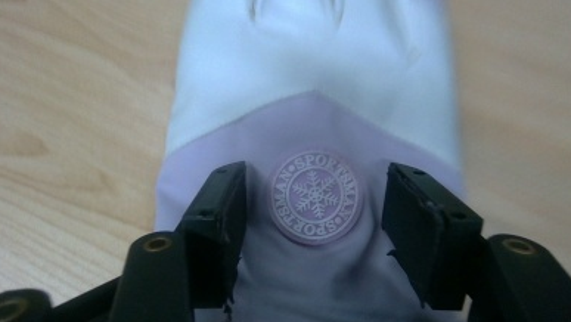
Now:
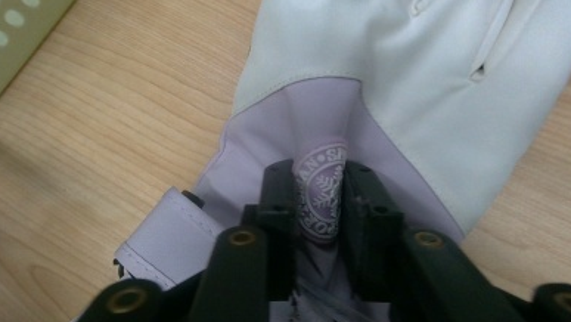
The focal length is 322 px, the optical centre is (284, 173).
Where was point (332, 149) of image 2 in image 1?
moved
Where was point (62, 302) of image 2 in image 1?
out of view
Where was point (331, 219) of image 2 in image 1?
moved
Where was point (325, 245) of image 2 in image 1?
moved
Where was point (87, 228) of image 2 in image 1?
out of view
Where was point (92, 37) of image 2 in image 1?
out of view
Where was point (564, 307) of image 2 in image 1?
on the gripper
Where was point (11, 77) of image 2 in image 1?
out of view
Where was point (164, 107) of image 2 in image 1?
out of view
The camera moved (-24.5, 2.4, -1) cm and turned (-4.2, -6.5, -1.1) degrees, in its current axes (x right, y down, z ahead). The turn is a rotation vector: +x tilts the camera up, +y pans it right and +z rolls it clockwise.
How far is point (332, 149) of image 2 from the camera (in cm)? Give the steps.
Same point in image 1: it moved, so can't triangulate
Depth by eye ≈ 9.3 cm
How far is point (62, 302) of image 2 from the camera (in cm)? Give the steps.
Same point in image 1: out of view, so can't triangulate
Depth by eye ≈ 16.2 cm
